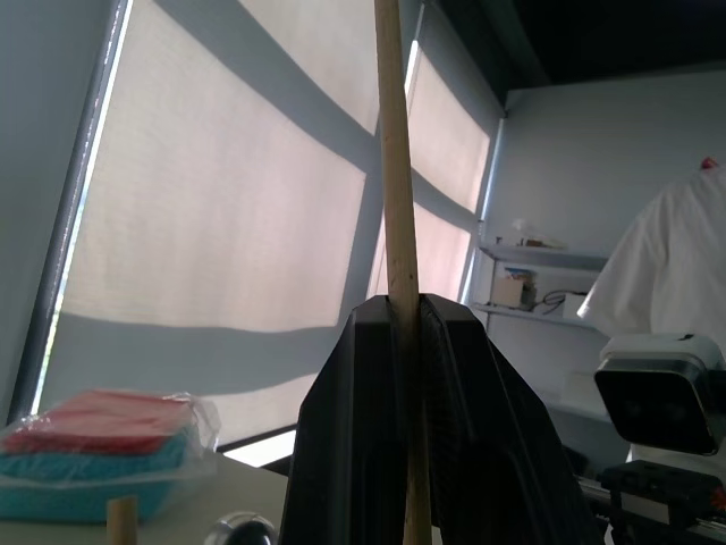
Depth of pixel [153, 429] from the viewer?
Answer: approximately 55.6 cm
Which lies at a shorter distance from the camera: pixel [209, 158] or pixel [624, 348]?
Answer: pixel [624, 348]
If you measured straight from pixel [75, 434] to pixel [293, 39] with a ruler, what would you get?
Answer: approximately 114.7 cm
Give me the range from the camera to pixel [293, 39].
Answer: approximately 126.3 cm
